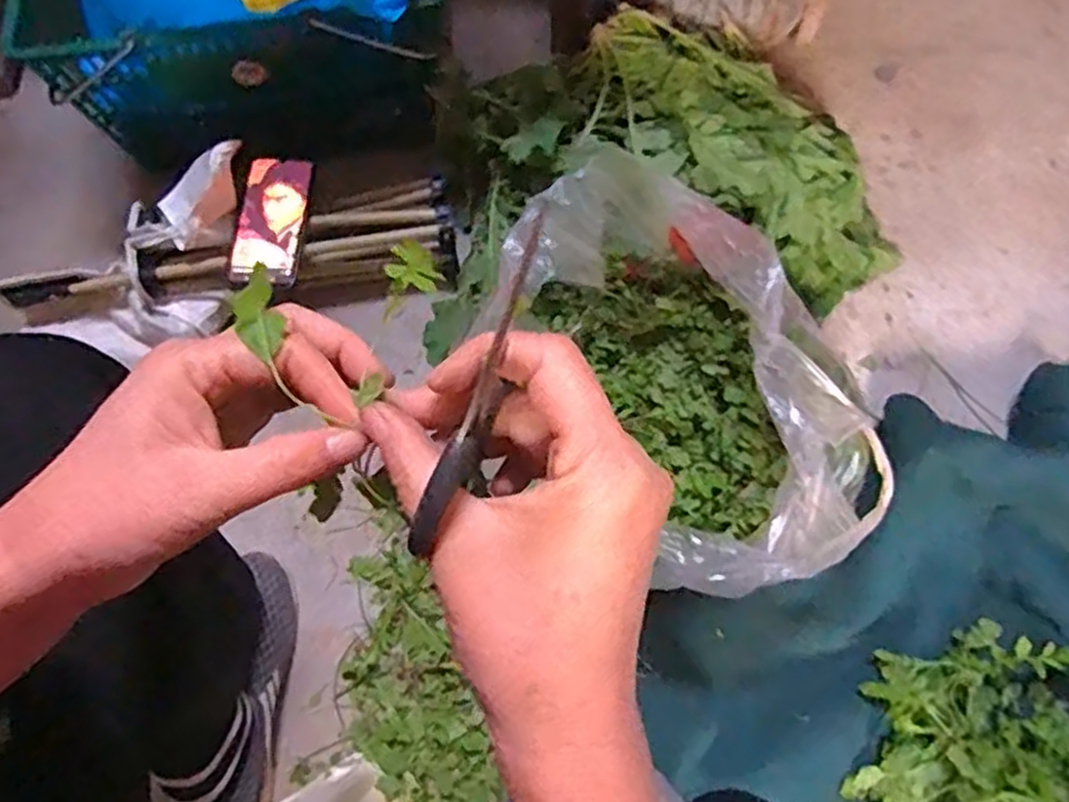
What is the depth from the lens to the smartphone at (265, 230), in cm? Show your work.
Edge pixels: (267, 158), (242, 283)
Real size across the view ≈ 14.6 cm
Size in pixels = √((267 - 242)² + (283 - 158)²) = 127 px
Focal length ≈ 770 px
Depth = focal length × real size / size in pixels = 770 × 14.6 / 127 = 88.5 cm
